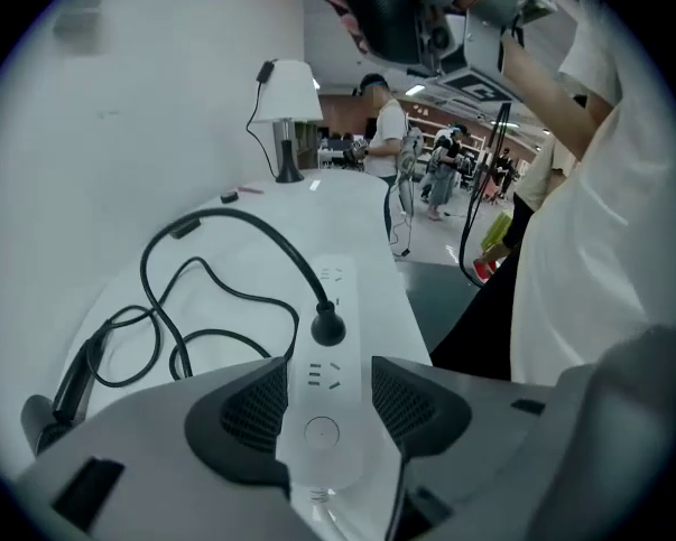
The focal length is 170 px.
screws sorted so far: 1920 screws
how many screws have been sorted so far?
1920 screws have been sorted so far.

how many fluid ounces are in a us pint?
there are 16 us fluid ounces in a us pint.

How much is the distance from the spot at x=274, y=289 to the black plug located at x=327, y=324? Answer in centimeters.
Around 10.5 cm, point to point.

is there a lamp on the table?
yes, there is

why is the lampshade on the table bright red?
it isn't red, the lampshade is white.

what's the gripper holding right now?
it doesn't seem to be holding anything, its jaws are open over the white power strip.

